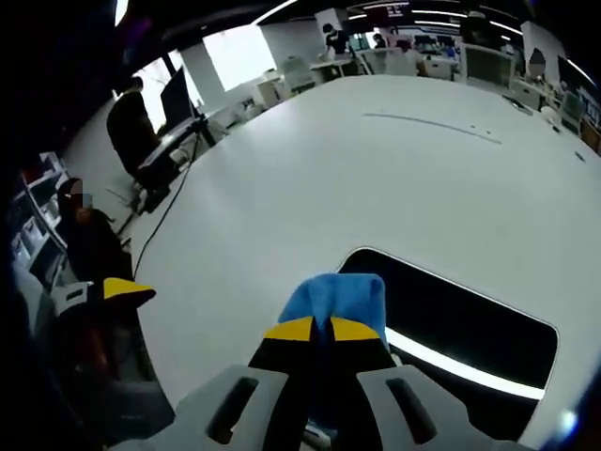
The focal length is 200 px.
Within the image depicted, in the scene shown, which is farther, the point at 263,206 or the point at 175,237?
the point at 175,237

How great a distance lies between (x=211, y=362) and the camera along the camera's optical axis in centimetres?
13.9

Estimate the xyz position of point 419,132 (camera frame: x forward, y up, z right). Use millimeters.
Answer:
(283, 171, 185)

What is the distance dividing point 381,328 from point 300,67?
4.078 meters

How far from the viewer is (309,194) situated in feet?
0.816

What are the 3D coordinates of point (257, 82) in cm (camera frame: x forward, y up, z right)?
(387.0, 371.4, -140.6)

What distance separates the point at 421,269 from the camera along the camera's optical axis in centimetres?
14.1

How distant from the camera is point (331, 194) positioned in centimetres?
23.6

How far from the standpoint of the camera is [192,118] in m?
0.570

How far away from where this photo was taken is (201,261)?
0.229m

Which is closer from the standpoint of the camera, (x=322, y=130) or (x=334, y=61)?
(x=322, y=130)

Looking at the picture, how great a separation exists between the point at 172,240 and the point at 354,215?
306 millimetres

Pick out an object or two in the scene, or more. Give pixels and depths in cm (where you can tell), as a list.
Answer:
- blue cleaning cloth (336, 298): 11.6 cm
- large white round table (394, 168): 23.5 cm
- flat rectangular mirror (451, 318)

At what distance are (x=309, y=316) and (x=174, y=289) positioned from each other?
0.698 ft

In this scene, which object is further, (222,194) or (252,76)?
(252,76)

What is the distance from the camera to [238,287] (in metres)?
0.188

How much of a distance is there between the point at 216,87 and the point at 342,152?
196.34 inches

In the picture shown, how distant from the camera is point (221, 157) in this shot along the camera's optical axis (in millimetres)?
465
